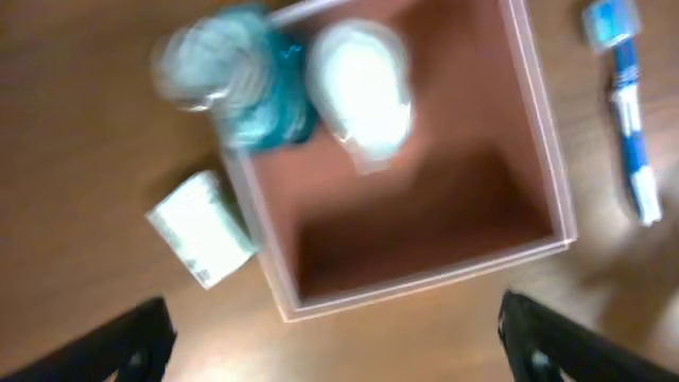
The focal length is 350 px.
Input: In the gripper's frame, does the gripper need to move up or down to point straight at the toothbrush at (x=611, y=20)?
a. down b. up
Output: b
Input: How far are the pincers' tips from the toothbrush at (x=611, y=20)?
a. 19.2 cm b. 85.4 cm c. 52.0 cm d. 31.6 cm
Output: d
